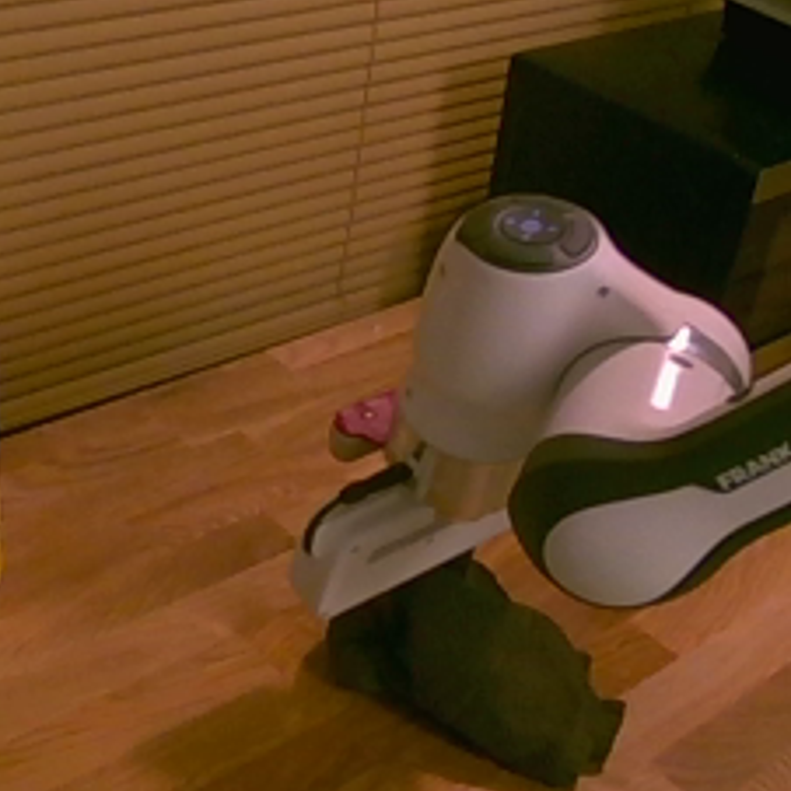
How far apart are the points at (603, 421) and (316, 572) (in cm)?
21.3
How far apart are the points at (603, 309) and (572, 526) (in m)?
0.12
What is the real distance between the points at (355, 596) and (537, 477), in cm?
19.9
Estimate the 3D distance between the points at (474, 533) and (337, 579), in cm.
10.8
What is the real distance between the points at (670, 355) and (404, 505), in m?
0.18
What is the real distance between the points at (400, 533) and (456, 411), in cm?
9.7
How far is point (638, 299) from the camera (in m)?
0.69
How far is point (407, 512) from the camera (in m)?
0.79
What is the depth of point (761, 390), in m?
0.60
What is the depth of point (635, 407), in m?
0.66
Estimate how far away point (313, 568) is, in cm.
80.2
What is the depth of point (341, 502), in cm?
76.9
